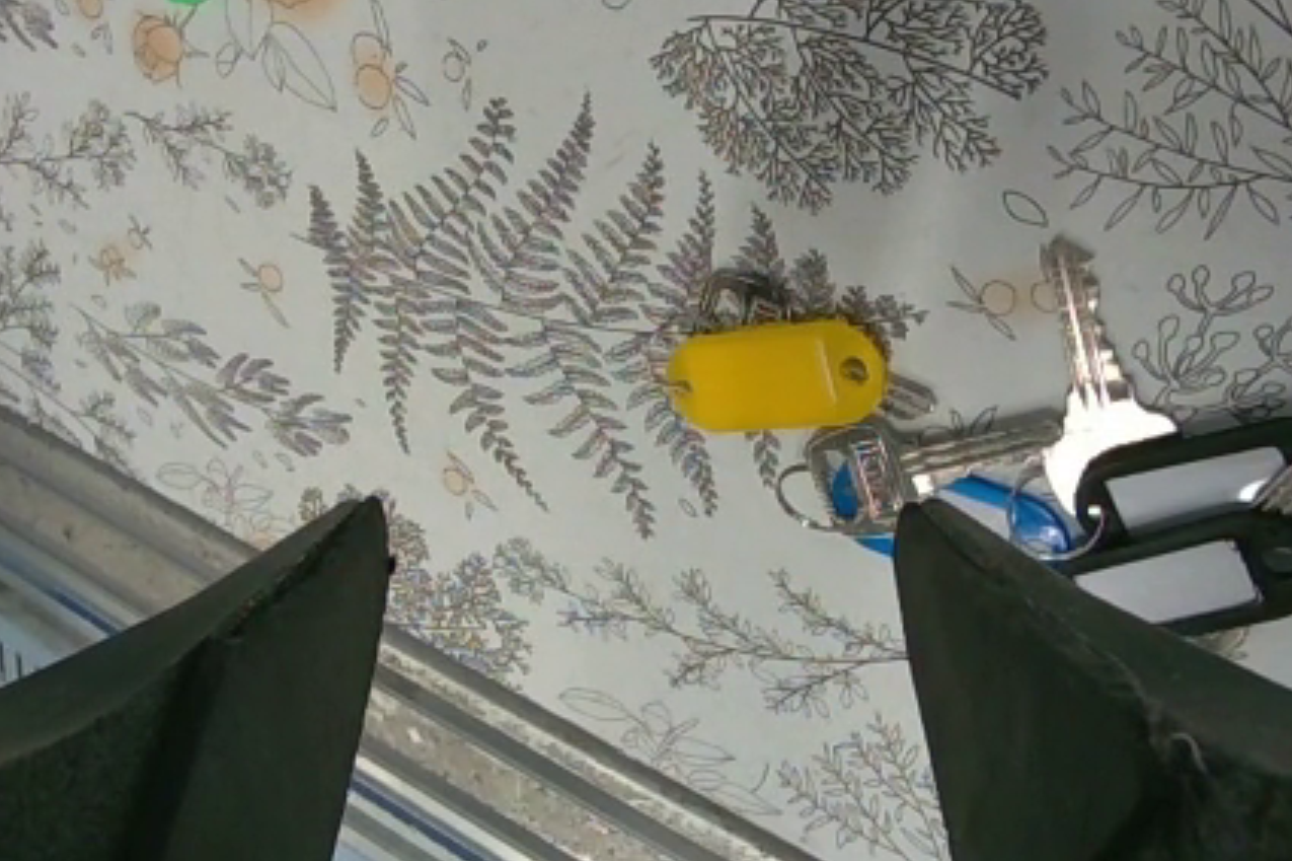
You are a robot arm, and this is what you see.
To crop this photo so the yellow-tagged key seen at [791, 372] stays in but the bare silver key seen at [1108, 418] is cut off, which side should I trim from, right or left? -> right
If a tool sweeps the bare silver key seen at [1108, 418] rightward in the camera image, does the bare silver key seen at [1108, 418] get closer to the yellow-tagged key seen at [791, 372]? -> no
